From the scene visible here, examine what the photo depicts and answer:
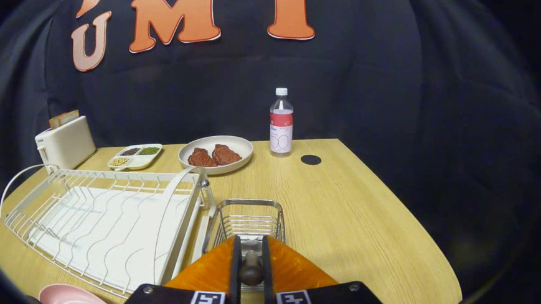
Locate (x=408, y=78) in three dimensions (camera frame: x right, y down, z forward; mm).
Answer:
(524, -315, 584)

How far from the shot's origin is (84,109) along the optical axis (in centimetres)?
58.9

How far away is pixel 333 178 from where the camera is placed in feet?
1.368

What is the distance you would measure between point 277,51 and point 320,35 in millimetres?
155

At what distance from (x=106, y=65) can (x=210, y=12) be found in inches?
18.06

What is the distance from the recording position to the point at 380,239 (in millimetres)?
242

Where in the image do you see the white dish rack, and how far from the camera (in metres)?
(107, 222), 0.240 metres

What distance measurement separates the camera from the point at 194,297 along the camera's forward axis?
0.058 m

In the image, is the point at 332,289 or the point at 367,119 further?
the point at 367,119

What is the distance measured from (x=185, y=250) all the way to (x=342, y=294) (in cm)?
23.0

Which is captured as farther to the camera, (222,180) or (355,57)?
(355,57)

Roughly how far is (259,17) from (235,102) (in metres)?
0.334

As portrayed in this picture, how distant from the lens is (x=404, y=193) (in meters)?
0.678

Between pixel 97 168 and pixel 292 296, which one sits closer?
pixel 292 296

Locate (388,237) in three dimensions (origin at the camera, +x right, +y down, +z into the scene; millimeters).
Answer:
(181, 144, 243)

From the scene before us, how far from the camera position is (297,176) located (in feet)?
1.399

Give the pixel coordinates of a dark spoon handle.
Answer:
(251, 268)

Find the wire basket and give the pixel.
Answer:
[248, 217]

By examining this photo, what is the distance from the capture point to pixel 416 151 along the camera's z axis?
616 mm

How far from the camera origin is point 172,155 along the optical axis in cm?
52.0
